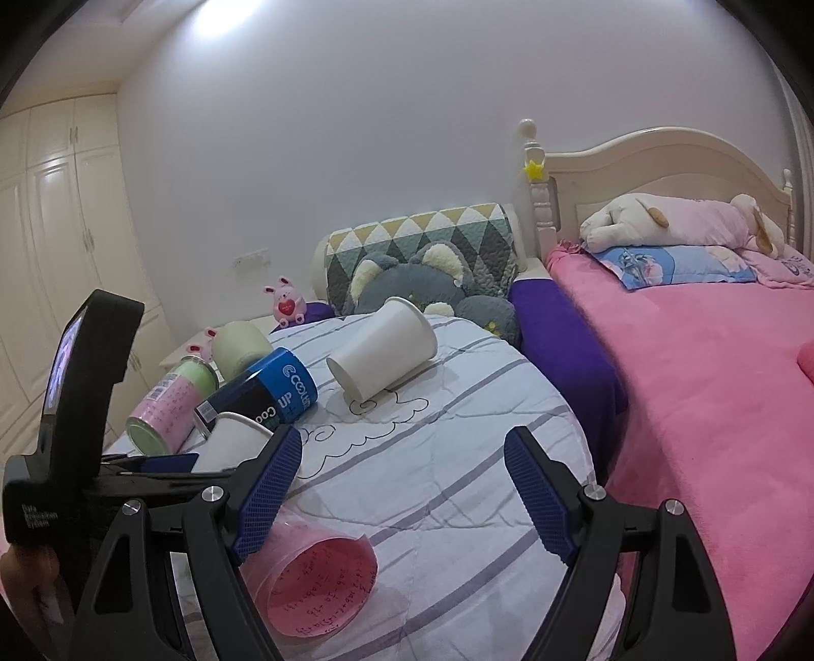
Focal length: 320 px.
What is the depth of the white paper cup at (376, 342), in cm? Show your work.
Real size ≈ 6.0 cm
Edge pixels: (364, 323), (399, 377)
Apparent size = √((399 - 364)² + (377 - 323)²) = 64 px
Depth = focal length · real size / apparent size = 320 · 6.0 / 64 = 30.0 cm
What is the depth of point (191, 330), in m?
1.713
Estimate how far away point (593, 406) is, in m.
0.463
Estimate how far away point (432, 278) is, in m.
0.908
